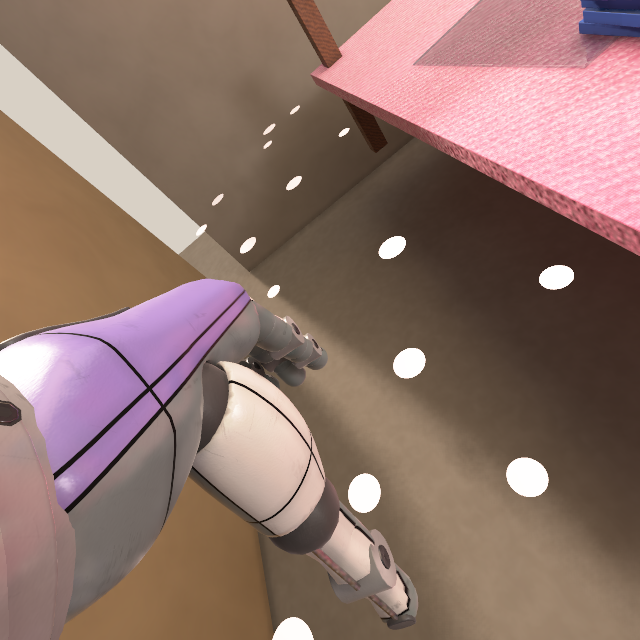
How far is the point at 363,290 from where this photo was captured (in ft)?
6.053

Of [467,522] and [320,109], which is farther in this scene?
[320,109]

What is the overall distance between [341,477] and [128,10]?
2.120 metres

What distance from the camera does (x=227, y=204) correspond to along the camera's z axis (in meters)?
2.259

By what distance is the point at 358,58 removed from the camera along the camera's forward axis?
1393 millimetres

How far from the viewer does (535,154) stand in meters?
0.643

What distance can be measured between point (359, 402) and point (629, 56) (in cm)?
121.6

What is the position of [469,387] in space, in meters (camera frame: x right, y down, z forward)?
(0.508, 0.229, 1.287)

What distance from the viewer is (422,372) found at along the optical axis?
1.419 meters

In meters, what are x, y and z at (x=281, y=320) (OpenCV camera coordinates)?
(-0.017, 0.000, 0.166)

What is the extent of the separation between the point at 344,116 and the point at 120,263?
1444 mm

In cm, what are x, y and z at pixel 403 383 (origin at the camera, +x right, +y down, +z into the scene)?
(31.7, 24.1, 143.9)

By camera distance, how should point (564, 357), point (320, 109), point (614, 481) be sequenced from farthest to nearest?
1. point (320, 109)
2. point (564, 357)
3. point (614, 481)

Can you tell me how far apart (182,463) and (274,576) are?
4.968 feet

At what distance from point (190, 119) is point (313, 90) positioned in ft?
2.177

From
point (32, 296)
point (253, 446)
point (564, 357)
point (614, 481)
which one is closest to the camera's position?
point (253, 446)

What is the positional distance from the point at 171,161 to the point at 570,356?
2.033 m

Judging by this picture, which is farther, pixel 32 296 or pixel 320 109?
pixel 320 109

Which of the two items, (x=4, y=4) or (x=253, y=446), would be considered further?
(x=4, y=4)

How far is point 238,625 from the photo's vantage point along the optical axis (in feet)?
3.672

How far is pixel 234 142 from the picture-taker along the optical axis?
81.25 inches

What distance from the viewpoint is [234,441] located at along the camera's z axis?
0.278ft

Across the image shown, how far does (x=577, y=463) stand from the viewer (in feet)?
3.312
